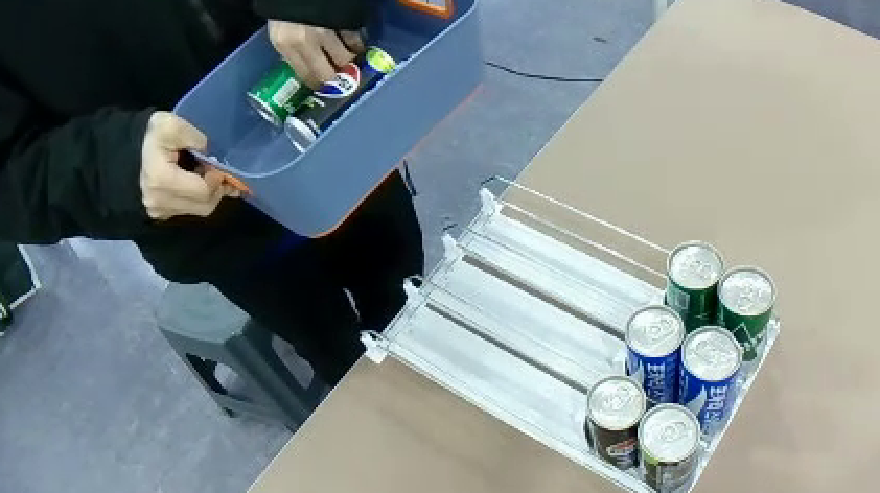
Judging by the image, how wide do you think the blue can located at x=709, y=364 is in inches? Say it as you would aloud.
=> two inches
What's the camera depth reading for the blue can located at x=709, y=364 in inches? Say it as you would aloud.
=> twenty-four inches
